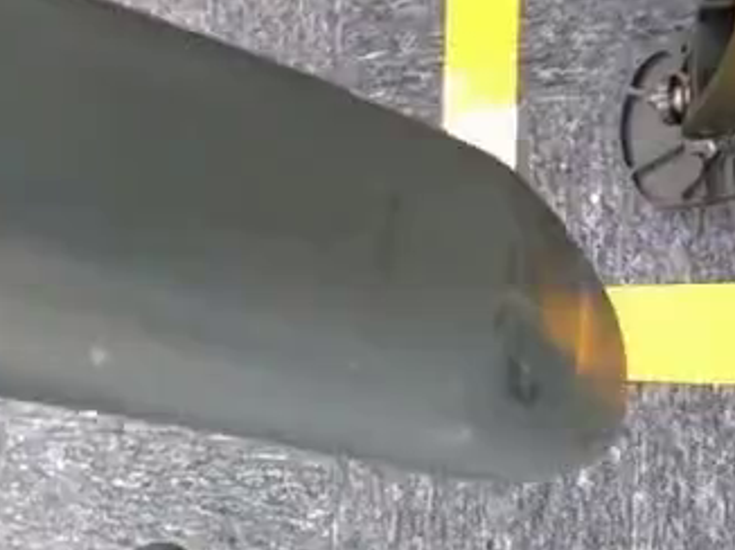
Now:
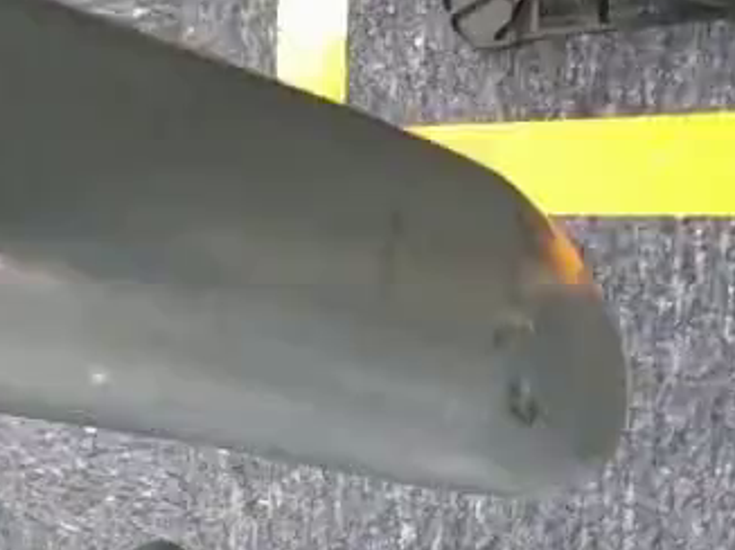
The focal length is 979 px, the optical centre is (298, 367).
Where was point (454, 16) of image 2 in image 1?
[635, 173]
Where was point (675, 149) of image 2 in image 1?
out of view
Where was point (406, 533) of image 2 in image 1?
out of view
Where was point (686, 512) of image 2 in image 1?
out of view
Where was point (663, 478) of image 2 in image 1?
out of view
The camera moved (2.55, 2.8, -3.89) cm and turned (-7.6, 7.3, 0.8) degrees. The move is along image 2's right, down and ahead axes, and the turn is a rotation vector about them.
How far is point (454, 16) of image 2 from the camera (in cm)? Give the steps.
Match in image 1: (635, 173)
Lens distortion: small
Corrected for the turn = (635, 173) rotated by (7.6, -7.3, -0.8) degrees = (506, 39)
Disparity in x = 506 - 454 = 52 px
Pixels from centre = 506 - 298 = 208 px
Depth = (focal length · move right - pixels from centre · move ahead) / disparity = (979 · 2.55 - 208 · (-3.89)) / 52 = (2496.45 - (-809.12)) / 52 = 3305.57 / 52 = 63.6 cm
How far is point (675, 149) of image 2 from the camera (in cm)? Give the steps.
Match in image 1: out of view, so can't triangulate
Depth ≈ 57.3 cm
